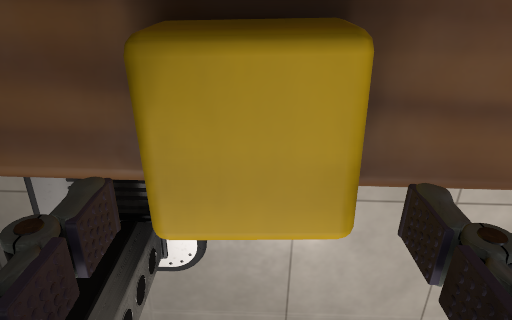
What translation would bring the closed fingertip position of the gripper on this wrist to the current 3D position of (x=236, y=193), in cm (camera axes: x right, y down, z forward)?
(-0.9, -0.3, 1.1)

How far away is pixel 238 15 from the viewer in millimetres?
167

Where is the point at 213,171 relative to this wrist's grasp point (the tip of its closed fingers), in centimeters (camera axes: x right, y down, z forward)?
(-1.8, -1.2, 0.7)

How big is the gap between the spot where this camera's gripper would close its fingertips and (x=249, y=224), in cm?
2.1

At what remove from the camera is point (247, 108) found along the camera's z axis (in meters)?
0.134

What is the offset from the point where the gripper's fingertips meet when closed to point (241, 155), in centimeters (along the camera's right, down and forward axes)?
(-0.7, -1.9, 0.3)

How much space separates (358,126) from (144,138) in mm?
81

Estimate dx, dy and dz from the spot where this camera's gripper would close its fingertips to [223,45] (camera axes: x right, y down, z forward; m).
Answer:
(-0.012, -0.056, -0.014)

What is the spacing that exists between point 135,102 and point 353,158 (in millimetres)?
85

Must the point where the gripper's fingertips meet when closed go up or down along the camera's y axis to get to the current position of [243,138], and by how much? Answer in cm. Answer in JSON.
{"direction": "up", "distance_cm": 2.5}

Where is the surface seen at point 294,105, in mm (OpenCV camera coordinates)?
(14, -20, 133)

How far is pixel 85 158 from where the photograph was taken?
7.87 inches

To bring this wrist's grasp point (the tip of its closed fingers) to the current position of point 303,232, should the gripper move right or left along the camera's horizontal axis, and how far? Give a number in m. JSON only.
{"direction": "right", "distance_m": 0.019}

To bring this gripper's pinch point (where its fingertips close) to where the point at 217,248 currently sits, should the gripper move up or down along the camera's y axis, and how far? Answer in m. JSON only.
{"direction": "down", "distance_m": 0.278}

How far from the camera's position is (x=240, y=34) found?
0.414 ft

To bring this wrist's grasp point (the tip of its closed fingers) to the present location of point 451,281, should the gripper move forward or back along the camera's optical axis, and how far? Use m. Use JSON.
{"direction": "back", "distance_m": 0.034}

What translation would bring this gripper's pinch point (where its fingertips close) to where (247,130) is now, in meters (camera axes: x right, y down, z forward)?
(-0.005, -0.028, -0.001)

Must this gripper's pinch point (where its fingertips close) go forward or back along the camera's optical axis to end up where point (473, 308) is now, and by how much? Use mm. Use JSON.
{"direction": "back", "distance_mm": 44}

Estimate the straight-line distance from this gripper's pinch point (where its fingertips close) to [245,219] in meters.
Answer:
0.019

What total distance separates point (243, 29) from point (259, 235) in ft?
0.276
